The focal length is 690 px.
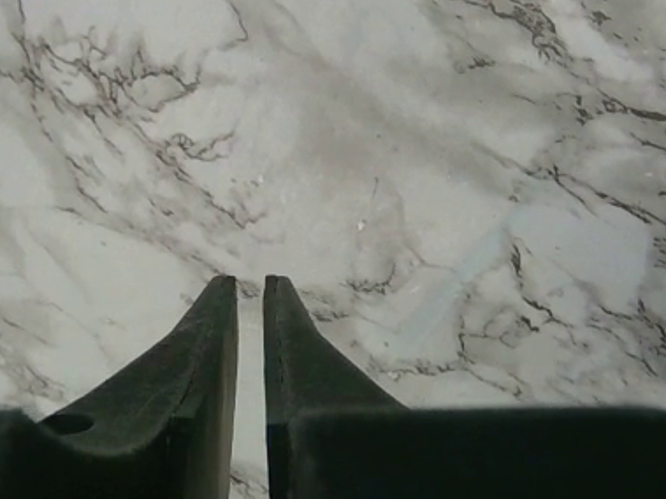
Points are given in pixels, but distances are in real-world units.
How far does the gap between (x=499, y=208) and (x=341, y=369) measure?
145 mm

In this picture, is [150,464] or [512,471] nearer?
[512,471]

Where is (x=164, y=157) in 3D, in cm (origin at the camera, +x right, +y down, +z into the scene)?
(-6.7, -3.6, 26.6)

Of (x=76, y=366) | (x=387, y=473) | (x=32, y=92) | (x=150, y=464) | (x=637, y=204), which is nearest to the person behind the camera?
(x=387, y=473)

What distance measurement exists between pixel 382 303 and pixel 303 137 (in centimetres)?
6.5

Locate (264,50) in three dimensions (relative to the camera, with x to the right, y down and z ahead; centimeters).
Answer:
(-2.5, -7.2, 24.2)

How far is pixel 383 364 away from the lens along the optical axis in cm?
25.2

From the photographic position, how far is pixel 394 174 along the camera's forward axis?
0.236 metres

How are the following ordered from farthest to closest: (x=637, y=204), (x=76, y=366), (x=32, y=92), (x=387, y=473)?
(x=76, y=366) → (x=32, y=92) → (x=637, y=204) → (x=387, y=473)

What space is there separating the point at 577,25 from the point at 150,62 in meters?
0.153

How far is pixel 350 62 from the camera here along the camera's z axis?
23.3cm

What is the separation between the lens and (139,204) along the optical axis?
27.5cm

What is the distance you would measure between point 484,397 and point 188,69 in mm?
158

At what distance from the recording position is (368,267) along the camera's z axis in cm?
24.6

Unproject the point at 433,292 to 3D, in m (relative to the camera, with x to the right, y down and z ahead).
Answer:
(0.033, 0.014, 0.240)

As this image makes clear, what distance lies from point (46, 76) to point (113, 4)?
0.046 metres

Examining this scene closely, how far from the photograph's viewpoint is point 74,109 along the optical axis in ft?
0.907

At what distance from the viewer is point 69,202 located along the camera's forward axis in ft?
0.943

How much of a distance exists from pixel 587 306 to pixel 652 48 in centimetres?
8.0

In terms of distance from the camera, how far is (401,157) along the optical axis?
234 mm

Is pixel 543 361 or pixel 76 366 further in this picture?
pixel 76 366

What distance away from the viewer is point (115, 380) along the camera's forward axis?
0.292 feet

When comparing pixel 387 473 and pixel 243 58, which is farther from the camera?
pixel 243 58
